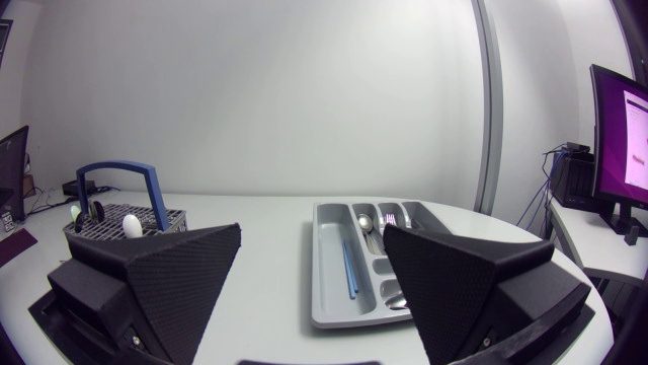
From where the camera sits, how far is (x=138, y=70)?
70.4cm

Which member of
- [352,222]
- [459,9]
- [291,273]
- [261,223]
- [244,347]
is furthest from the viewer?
[459,9]

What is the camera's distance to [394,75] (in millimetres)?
739

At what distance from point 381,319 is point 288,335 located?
4.64 inches

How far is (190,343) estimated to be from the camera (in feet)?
0.172

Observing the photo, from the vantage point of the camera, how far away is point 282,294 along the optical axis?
1.043 feet

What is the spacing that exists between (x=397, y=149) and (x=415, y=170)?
11.3 cm

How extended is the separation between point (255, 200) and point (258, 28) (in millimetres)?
612

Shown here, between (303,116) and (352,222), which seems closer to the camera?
(352,222)

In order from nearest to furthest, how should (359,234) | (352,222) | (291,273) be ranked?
(291,273)
(359,234)
(352,222)

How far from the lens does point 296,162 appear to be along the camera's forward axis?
0.800 metres

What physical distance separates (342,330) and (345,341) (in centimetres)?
2.1

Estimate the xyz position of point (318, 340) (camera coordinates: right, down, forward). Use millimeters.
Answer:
(5, 209, 230)

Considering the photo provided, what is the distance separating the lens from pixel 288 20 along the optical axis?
0.691 metres

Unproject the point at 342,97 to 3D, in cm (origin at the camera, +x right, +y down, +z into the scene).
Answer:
(9.5, -24.9, 75.6)

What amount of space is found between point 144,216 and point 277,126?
1.790 ft

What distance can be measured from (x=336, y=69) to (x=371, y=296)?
0.692 metres

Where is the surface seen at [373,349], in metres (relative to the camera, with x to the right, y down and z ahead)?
(0.070, 0.214, 0.209)

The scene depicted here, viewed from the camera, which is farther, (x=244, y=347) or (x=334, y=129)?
(x=334, y=129)

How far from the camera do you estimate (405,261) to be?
80mm

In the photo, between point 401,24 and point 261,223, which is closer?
point 261,223

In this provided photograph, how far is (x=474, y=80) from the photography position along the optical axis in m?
0.736

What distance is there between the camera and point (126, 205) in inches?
13.09
